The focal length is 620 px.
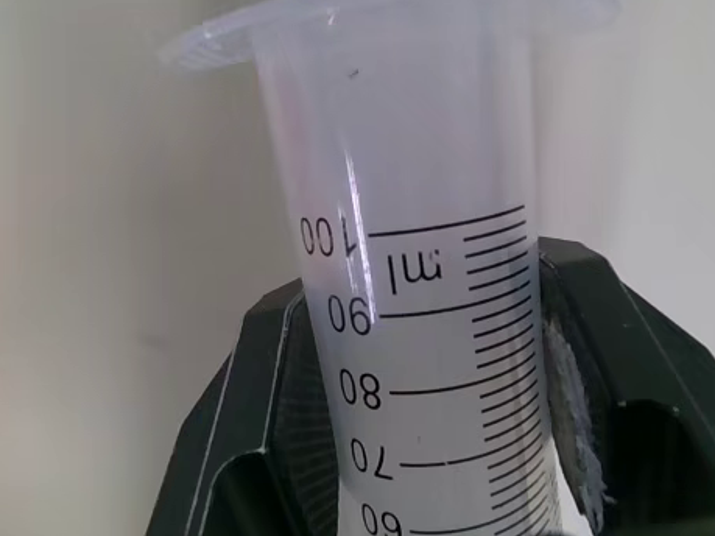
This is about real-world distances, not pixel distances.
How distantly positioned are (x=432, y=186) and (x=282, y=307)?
2.6 centimetres

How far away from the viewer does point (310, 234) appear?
0.254 ft

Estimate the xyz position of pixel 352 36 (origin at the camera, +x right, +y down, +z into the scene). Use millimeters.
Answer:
(-1, -26, 69)

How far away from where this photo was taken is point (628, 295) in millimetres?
71

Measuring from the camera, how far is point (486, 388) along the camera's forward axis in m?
0.078

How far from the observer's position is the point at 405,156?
0.072 m

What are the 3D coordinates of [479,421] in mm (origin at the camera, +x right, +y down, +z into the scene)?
(16, 20, 79)

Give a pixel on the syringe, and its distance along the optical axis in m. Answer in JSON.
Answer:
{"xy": [408, 265], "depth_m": 0.073}

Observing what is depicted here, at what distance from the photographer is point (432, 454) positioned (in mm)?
80

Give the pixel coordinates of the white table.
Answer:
[64,109]

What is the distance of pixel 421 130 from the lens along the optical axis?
7.1cm

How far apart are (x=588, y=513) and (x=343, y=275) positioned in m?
0.039

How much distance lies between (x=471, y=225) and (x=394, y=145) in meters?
0.013

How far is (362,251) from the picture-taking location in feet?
0.243

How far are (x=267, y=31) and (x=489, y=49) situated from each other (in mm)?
27

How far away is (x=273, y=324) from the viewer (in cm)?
7.9
